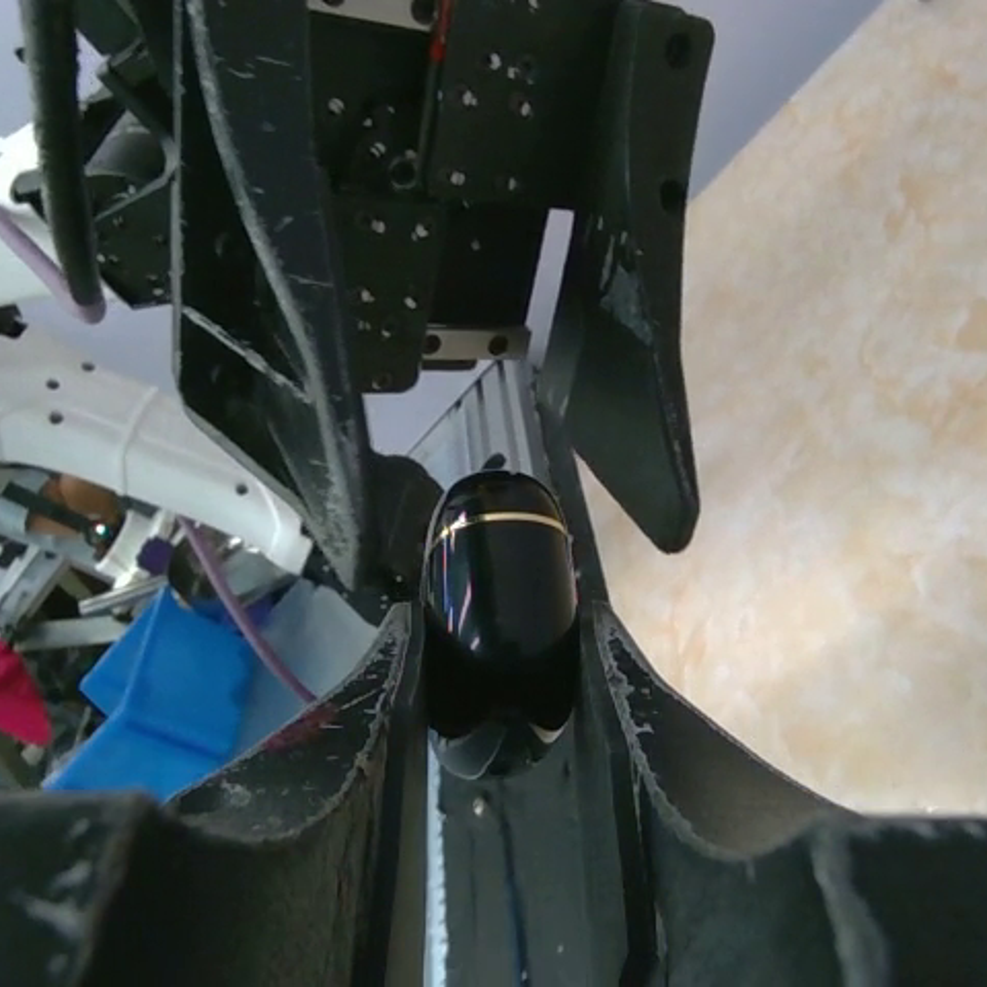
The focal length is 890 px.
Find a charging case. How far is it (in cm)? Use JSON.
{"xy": [498, 587], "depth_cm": 12.7}
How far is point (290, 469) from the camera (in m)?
0.186
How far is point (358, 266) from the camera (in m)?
0.202
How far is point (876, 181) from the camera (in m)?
0.522
